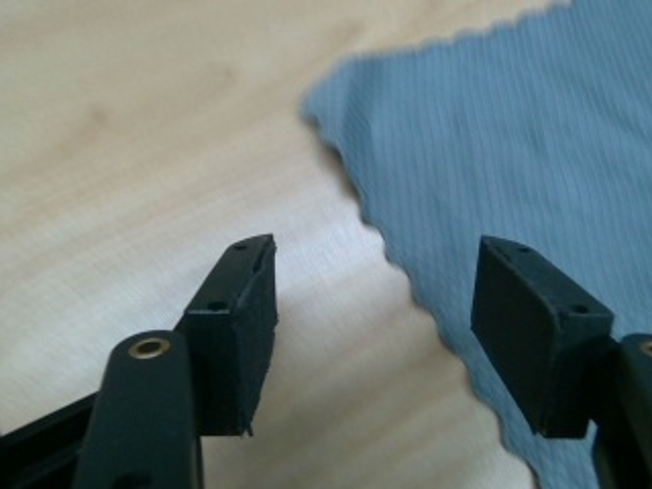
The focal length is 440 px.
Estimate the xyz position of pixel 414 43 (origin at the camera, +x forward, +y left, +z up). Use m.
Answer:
(0.155, -0.031, 0.071)

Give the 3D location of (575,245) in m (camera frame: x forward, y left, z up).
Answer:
(0.125, -0.071, 0.000)

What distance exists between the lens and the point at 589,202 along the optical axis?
0.131m

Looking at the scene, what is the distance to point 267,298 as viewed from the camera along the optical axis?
89 millimetres

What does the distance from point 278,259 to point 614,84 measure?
0.433ft

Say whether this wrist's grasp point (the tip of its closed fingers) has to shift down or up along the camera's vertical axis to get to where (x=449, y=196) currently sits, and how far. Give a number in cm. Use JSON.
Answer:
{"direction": "up", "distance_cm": 2.2}

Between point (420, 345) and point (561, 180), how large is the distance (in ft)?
0.229

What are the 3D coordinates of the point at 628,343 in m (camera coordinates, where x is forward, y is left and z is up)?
(0.065, -0.045, -0.015)

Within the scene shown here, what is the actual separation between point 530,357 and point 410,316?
4.3 centimetres

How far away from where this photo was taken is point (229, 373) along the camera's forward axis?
0.070 meters

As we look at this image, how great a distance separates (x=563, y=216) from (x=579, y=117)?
4.0 cm

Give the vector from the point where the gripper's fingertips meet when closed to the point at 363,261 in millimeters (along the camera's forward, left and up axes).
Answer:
(7, 1, 3)

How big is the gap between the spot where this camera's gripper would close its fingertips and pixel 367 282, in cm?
0.5

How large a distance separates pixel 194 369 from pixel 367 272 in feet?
0.197

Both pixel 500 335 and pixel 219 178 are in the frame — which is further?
pixel 219 178

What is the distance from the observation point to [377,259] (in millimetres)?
121

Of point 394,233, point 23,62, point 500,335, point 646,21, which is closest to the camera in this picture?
point 500,335

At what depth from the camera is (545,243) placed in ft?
0.410

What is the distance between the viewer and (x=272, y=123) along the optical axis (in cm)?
13.9

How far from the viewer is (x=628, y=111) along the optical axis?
147 mm

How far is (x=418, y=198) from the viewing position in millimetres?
129

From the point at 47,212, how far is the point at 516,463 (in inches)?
5.38

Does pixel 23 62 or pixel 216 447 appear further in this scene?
pixel 23 62

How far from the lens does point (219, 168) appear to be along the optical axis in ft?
0.430

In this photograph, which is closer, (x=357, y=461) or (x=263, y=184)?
(x=357, y=461)

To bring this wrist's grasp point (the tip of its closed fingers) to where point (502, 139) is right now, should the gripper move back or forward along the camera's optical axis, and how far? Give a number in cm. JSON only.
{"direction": "forward", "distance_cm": 2.6}

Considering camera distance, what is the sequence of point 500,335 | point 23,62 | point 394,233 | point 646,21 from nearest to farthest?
point 500,335 → point 394,233 → point 23,62 → point 646,21
